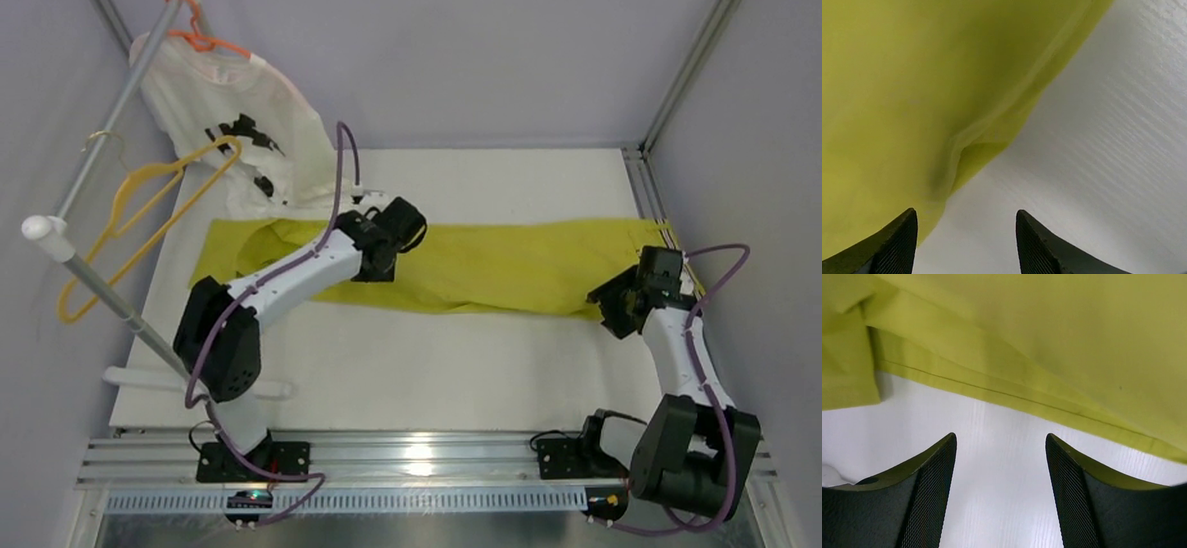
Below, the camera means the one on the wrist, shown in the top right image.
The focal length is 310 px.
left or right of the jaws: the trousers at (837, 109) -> left
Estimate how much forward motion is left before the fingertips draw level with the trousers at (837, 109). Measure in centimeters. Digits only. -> 9.5
